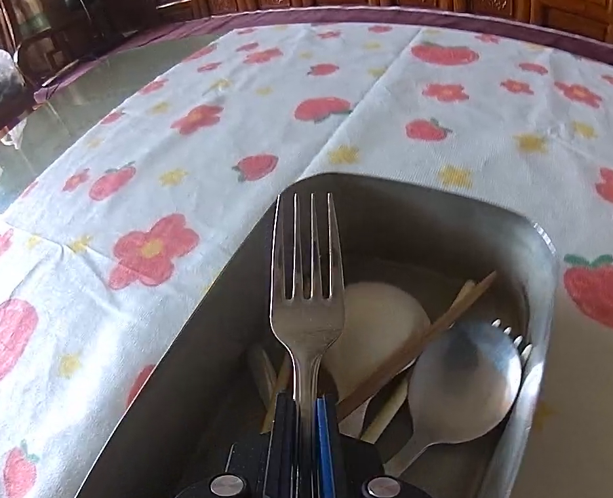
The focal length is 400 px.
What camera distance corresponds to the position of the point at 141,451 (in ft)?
0.41

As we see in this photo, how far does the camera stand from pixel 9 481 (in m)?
0.15

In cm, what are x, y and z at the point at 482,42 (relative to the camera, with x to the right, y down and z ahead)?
(22.5, -27.7, 44.2)

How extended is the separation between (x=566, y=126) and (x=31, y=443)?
45.8 centimetres

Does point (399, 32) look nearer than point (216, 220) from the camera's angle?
No

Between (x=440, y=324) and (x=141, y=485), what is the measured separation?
0.456ft

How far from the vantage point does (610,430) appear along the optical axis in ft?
0.42

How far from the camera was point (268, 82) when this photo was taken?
0.42 meters

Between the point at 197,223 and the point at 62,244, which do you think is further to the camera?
the point at 62,244

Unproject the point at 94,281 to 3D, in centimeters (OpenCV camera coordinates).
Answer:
(-14.6, 1.8, 25.0)

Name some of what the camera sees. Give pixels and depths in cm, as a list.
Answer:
- fork (307, 320): 13.8 cm
- metal tray (535, 253): 14.6 cm
- white spoon (381, 318): 16.8 cm
- metal spoon (463, 384): 13.6 cm

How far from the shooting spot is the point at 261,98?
392 millimetres

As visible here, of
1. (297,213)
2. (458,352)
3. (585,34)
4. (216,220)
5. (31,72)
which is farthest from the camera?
(31,72)

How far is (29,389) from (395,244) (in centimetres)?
23.3

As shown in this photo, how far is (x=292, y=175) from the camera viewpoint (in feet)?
0.94

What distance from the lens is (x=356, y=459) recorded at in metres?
0.09

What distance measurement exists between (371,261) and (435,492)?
0.12 metres

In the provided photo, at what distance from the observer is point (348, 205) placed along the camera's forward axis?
194mm
